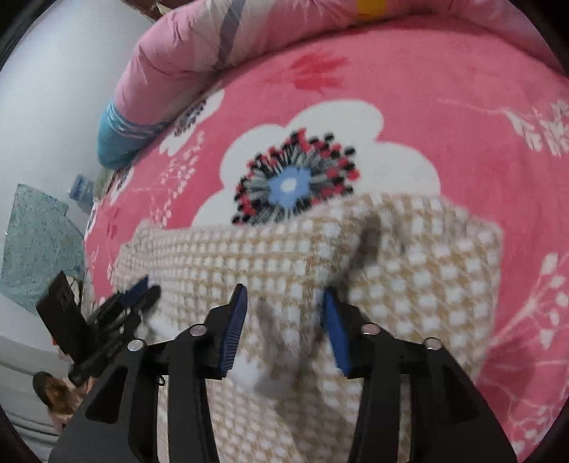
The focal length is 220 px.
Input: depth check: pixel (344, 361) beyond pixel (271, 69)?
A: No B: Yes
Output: A
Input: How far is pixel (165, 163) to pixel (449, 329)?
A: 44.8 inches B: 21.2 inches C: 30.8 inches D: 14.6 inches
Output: B
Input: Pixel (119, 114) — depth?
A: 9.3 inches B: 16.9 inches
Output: B
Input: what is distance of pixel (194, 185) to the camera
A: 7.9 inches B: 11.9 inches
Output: B
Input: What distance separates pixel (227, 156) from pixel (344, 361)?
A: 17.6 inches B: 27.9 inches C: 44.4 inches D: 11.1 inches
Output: D
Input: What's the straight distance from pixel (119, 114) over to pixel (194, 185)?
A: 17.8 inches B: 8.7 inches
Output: A
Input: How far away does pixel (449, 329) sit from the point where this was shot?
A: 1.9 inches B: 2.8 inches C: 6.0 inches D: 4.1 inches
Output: B
